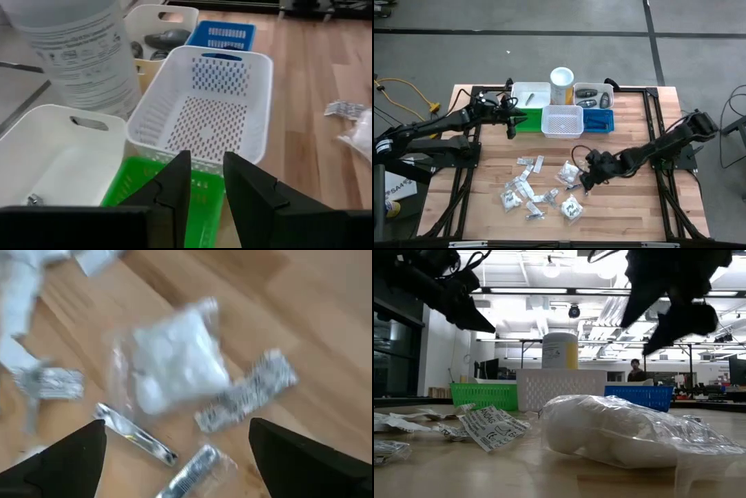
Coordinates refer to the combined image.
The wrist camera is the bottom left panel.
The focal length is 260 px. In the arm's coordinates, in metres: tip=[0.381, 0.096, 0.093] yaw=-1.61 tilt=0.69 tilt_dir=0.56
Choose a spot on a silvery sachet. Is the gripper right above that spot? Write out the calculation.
Silvery sachet: at (182, 485)
Spot straight below the gripper: (224, 431)
Gap right in the picture ≈ -0.031 m
Gap up in the picture ≈ -0.040 m
Picture right, in the arm's axes = (cos(yaw), sin(yaw)) = (cos(-1.61), sin(-1.61)) = (-0.039, -0.999)
Picture up, in the arm's axes = (-sin(yaw), cos(yaw)) = (0.999, -0.039)
Move = gap right · picture right + gap up · picture up = -0.031 · (-0.039, -0.999) + (-0.040) · (0.999, -0.039) = (-0.039, 0.033) m
Goal = tip + move = (0.381, 0.096) + (-0.039, 0.033) = (0.342, 0.129) m
Distance to move = √((-0.039)² + 0.033²) = 0.051 m
Lined up (within 0.02 m)? 0.051 ≥ 0.02, so no
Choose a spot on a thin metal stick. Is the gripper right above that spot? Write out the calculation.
Thin metal stick: at (136, 434)
Spot straight below the gripper: (224, 431)
Gap right in the picture ≈ -0.068 m
Gap up in the picture ≈ -0.004 m
Picture right, in the arm's axes = (cos(yaw), sin(yaw)) = (cos(-1.61), sin(-1.61)) = (-0.039, -0.999)
Picture up, in the arm's axes = (-sin(yaw), cos(yaw)) = (0.999, -0.039)
Move = gap right · picture right + gap up · picture up = -0.068 · (-0.039, -0.999) + (-0.004) · (0.999, -0.039) = (-0.001, 0.068) m
Goal = tip + move = (0.381, 0.096) + (-0.001, 0.068) = (0.380, 0.164) m
Distance to move = √((-0.001)² + 0.068²) = 0.068 m
Lined up (within 0.02 m)? 0.068 ≥ 0.02, so no
